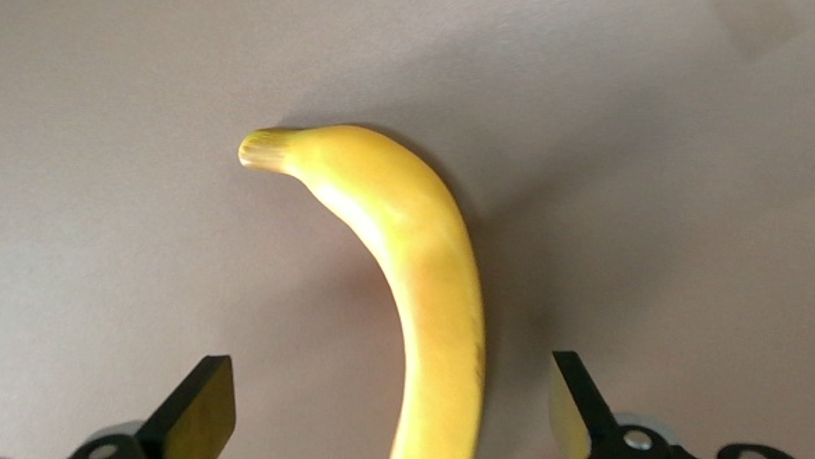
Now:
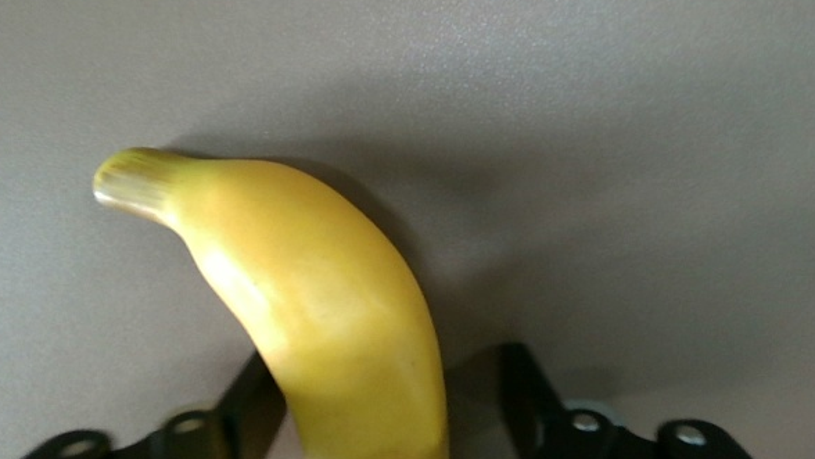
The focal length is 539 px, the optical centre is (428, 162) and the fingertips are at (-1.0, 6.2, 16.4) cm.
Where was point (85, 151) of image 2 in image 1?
[221, 136]
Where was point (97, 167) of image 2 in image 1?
[239, 143]
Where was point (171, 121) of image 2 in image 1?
[275, 109]
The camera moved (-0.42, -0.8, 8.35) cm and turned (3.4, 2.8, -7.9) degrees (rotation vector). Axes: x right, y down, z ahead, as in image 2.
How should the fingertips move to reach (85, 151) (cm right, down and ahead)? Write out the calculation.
Same point in image 1: (221, 136)
Lens distortion: small
Corrected for the turn = (221, 136) rotated by (-3.4, -2.8, 7.9) degrees = (194, 137)
Disparity in x = 194 - 85 = 109 px
Pixels from centre = 194 - 428 = -234 px
Depth = (focal length × move right - pixels from centre × move ahead) / disparity = (539 × (-0.42) - (-234) × 8.35) / 109 = (-226.38 - (-1953.9)) / 109 = 1727.52 / 109 = 15.8 cm
Right of the camera = (x - centre x) × depth / focal length = (85 - 428) × 15.8 / 539 = -10.1 cm
Down from the camera = (y - centre y) × depth / focal length = (151 - 162) × 15.8 / 539 = -0.3 cm
From the fingertips = (right, down, depth) - fingertips = (-10.1, -0.3, 15.8) - (-1.0, 6.2, 16.4) = (-9.1, -6.5, -0.6) cm
Between the fingers? no
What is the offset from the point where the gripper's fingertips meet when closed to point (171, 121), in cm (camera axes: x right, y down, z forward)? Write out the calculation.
Same point in image 1: (275, 109)
Lens distortion: small
Corrected for the turn = (275, 109) rotated by (-3.4, -2.8, 7.9) degrees = (254, 118)
Disparity in x = 254 - 171 = 83 px
Pixels from centre = 254 - 428 = -174 px
Depth = (focal length × move right - pixels from centre × move ahead) / disparity = (539 × (-0.42) - (-174) × 8.35) / 83 = (-226.38 - (-1452.9)) / 83 = 1226.52 / 83 = 14.8 cm
Right of the camera = (x - centre x) × depth / focal length = (171 - 428) × 14.8 / 539 = -7.1 cm
Down from the camera = (y - centre y) × depth / focal length = (121 - 162) × 14.8 / 539 = -1.1 cm
From the fingertips = (right, down, depth) - fingertips = (-7.1, -1.1, 14.8) - (-1.0, 6.2, 16.4) = (-6.1, -7.3, -1.6) cm
Between the fingers? no
